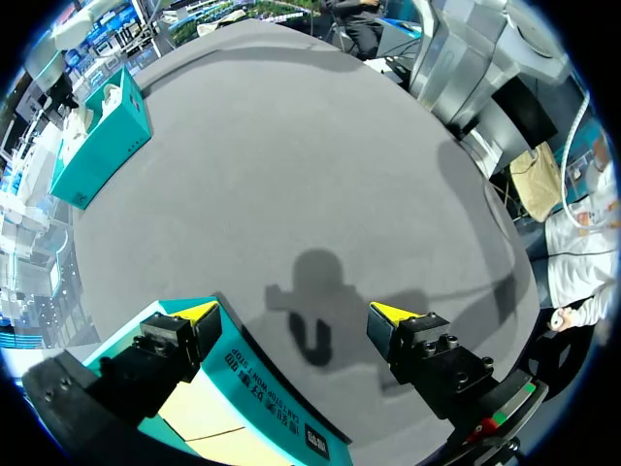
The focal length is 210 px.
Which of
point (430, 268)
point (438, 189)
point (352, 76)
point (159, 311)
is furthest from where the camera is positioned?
point (352, 76)

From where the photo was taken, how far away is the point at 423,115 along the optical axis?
38.0 cm

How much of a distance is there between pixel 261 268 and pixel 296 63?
529 mm

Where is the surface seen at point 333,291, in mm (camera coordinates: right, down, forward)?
(42, 86, 287)

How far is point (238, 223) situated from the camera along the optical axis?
1.014ft

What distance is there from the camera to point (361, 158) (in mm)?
341

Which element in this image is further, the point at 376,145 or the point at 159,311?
the point at 376,145

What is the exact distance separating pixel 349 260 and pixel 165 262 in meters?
0.30

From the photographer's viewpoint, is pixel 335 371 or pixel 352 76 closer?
pixel 335 371

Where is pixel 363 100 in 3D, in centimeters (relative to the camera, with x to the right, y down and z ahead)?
(13.3, -29.8, 38.2)

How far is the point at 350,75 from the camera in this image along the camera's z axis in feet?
1.34

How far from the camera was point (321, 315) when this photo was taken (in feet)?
0.91

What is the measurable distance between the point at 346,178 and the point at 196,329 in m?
0.31

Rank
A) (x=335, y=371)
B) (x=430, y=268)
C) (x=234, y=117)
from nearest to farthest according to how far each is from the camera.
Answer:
(x=335, y=371) → (x=430, y=268) → (x=234, y=117)

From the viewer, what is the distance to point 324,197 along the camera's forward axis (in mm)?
322

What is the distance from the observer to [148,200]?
0.32 metres

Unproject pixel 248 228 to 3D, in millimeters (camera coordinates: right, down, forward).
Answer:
(-85, -6, 308)

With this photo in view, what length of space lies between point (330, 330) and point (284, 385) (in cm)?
11.6

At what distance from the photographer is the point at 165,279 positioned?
284mm

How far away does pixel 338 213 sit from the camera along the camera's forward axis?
31.6cm

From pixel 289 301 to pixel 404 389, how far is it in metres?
0.26

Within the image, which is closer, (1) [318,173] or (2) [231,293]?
(2) [231,293]

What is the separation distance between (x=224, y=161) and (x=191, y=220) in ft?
0.40
